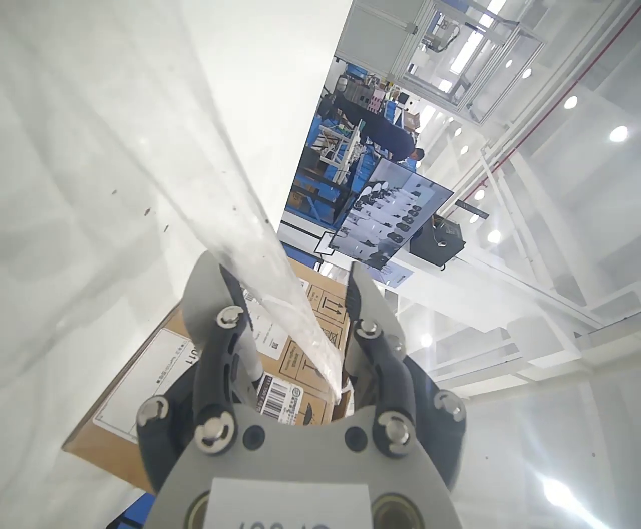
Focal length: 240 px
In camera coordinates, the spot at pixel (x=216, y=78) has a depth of 12.6 centimeters.
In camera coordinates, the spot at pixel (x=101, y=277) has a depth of 11.2 centimeters.
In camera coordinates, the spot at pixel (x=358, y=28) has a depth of 226.9 centimeters.
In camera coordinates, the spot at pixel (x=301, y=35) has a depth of 19.9 centimeters.
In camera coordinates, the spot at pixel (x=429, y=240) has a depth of 375.6 centimeters.
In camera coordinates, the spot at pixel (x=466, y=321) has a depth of 443.9 centimeters.
